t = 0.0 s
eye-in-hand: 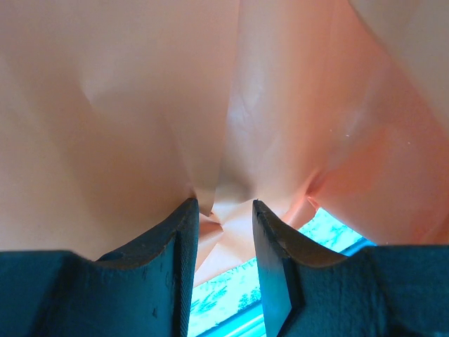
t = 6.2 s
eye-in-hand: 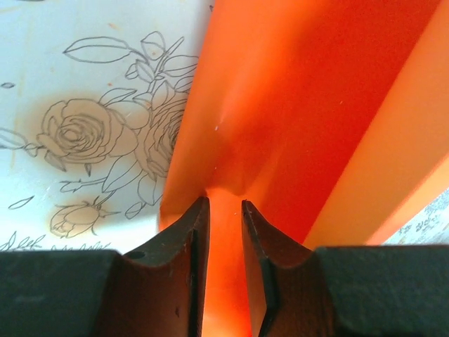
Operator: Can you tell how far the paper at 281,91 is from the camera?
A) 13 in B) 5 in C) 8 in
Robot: B)
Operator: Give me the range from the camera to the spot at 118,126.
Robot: 4 in
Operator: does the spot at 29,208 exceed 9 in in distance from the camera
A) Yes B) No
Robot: B)
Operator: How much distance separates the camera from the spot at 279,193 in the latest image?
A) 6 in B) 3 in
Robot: A)
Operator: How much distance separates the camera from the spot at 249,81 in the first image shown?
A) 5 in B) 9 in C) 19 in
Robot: A)
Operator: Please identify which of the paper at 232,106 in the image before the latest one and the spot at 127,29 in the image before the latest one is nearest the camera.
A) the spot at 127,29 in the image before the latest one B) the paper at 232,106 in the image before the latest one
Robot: A)
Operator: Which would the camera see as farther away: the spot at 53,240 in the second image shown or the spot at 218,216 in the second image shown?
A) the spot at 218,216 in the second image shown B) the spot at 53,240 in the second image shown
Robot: A)
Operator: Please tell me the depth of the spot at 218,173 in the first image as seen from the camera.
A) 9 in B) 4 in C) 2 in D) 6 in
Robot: D)
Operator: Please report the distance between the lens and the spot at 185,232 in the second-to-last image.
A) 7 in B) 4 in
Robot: B)
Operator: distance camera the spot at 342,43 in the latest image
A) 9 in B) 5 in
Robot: B)
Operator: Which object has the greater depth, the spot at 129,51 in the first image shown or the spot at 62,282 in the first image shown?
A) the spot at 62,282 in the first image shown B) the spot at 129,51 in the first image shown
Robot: B)
